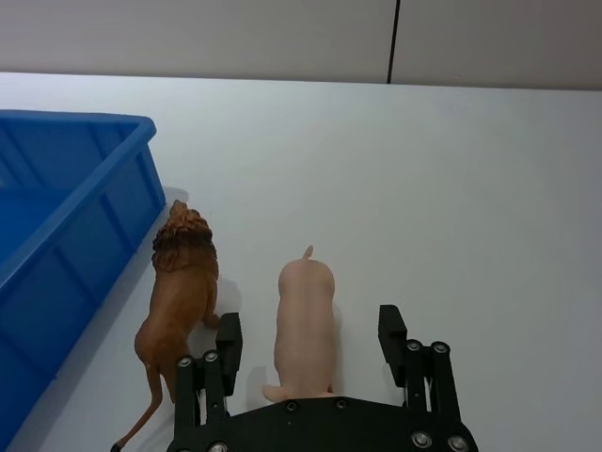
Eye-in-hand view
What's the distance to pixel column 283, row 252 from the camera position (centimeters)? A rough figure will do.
27
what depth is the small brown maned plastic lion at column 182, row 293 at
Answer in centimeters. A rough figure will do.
18
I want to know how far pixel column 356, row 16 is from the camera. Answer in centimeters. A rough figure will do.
42
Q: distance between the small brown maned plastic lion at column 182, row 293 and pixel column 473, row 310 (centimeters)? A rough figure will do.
17
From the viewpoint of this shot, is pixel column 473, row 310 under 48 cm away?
yep
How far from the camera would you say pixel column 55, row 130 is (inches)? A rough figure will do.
11
